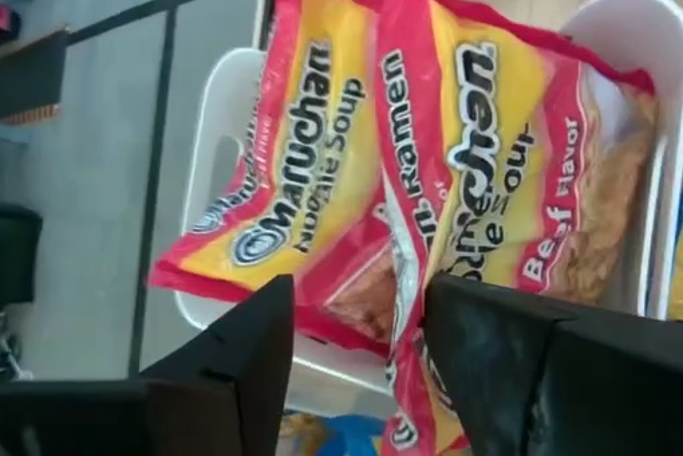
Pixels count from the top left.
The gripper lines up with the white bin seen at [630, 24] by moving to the right.
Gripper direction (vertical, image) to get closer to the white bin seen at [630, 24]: up.
